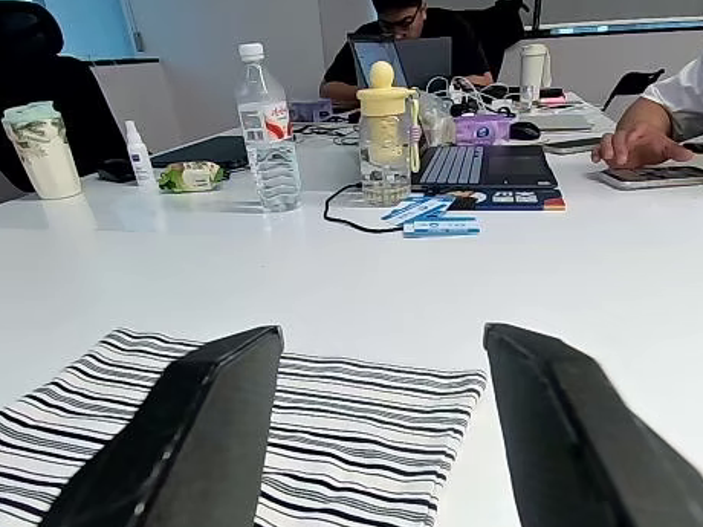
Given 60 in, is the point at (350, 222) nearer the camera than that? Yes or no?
Yes.
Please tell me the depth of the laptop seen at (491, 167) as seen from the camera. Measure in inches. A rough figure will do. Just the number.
34
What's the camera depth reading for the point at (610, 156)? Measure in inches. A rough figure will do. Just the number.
31
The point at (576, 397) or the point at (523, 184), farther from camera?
point at (523, 184)
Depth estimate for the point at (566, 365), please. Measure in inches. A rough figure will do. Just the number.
3
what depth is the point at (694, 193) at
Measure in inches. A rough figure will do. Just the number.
27
